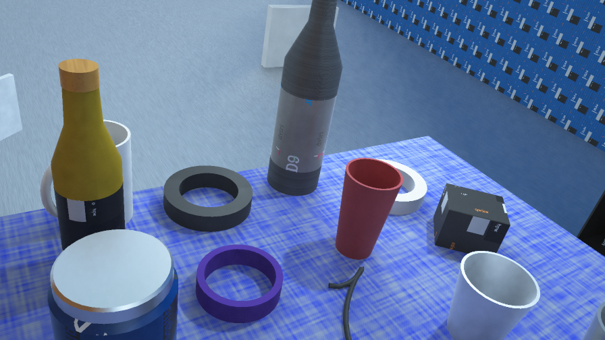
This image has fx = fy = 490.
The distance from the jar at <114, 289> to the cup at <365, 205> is 11.8 in.
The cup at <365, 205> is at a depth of 21.5 in.
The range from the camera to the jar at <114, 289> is 12.8 in.
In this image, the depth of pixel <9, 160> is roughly 74.7 in.
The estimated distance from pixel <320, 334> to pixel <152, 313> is 8.4 in.
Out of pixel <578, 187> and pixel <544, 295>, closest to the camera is pixel <544, 295>.
